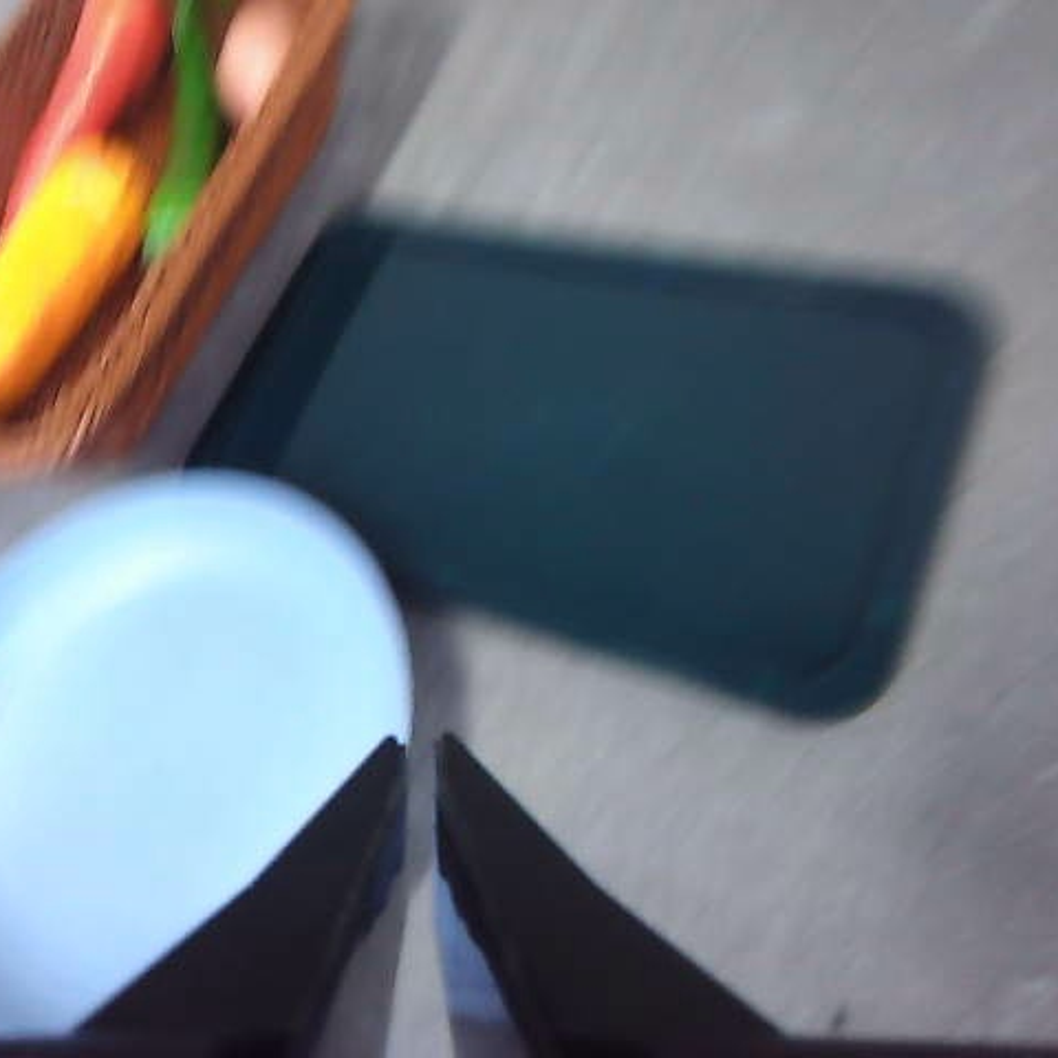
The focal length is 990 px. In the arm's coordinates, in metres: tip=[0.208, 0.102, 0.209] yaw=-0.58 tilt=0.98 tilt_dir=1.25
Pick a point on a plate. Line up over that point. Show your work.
Plate: at (113, 730)
Going straight down, the gripper lands at: (649, 975)
Gap right in the picture: about -0.181 m
Gap up in the picture: about 0.087 m
Picture right, in the arm's axes = (cos(yaw), sin(yaw)) = (cos(-0.58), sin(-0.58)) = (0.836, -0.548)
Picture up, in the arm's axes = (-sin(yaw), cos(yaw)) = (0.548, 0.836)
Move = gap right * picture right + gap up * picture up = -0.181 * (0.836, -0.548) + 0.087 * (0.548, 0.836) = (-0.104, 0.172) m
Goal = tip + move = (0.208, 0.102) + (-0.104, 0.172) = (0.104, 0.274) m
Length of the move = sqrt((-0.104)^2 + 0.172^2) = 0.201 m
Lined up before the move (within 0.02 m)? 0.201 >= 0.02, so no
